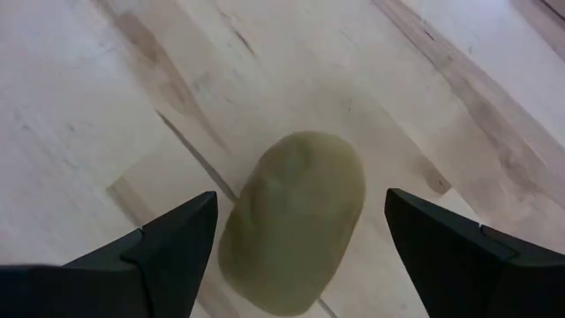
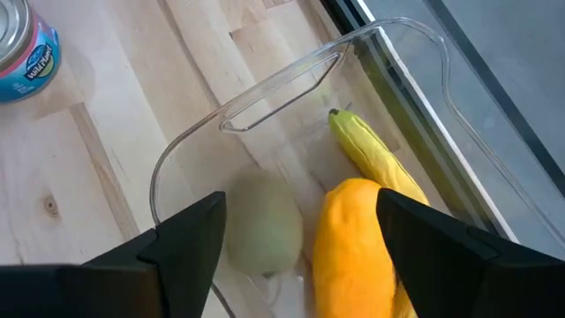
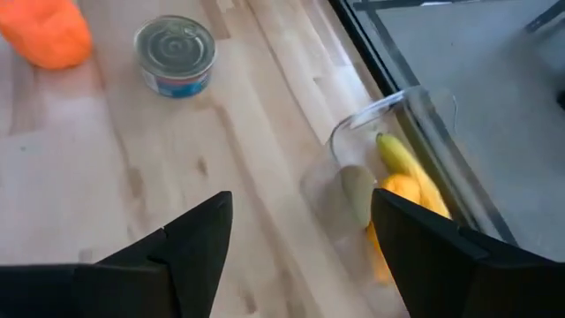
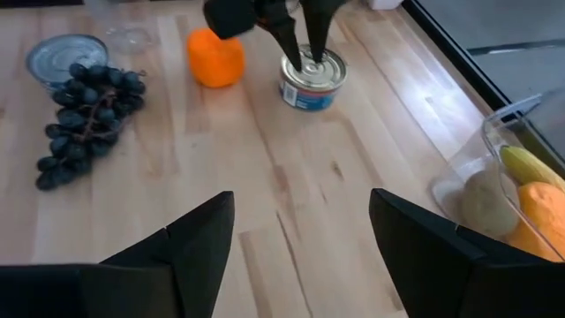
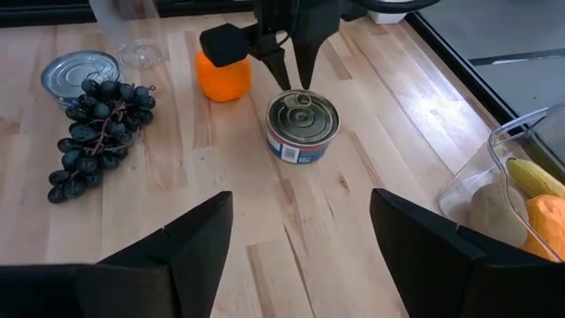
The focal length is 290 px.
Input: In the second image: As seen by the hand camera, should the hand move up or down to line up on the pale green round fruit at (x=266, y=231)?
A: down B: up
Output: A: down
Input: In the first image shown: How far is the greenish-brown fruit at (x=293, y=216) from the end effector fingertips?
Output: 0.6 inches
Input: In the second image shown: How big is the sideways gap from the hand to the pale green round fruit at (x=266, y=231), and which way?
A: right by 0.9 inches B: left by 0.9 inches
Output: B: left by 0.9 inches
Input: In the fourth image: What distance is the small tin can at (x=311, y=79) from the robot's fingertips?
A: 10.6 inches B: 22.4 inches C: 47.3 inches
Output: A: 10.6 inches
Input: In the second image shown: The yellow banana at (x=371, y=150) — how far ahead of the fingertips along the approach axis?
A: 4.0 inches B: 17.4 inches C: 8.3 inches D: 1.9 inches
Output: A: 4.0 inches
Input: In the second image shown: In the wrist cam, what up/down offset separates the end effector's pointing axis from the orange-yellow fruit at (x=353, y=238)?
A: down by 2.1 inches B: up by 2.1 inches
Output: A: down by 2.1 inches
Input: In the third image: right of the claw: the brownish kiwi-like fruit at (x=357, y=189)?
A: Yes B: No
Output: A: Yes
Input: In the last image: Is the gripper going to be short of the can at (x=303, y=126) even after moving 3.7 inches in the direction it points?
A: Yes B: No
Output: A: Yes
